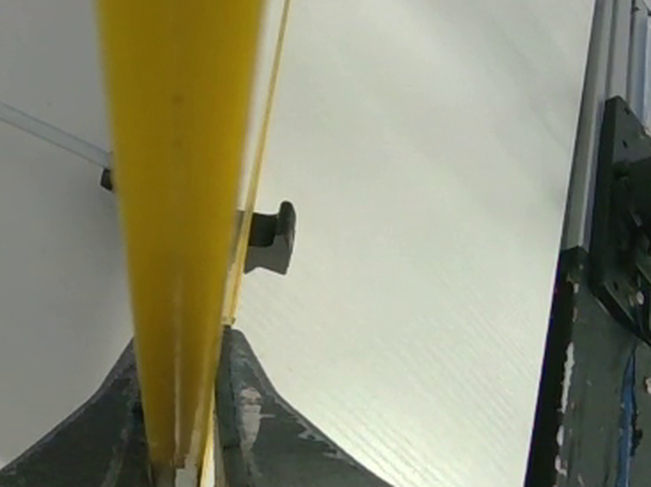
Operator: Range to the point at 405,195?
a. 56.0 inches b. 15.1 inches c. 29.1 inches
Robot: b
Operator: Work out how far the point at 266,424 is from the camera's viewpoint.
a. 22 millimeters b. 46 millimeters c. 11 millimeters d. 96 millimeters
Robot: d
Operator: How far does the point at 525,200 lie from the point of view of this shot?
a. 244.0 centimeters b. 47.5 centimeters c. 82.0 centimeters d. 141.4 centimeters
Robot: b
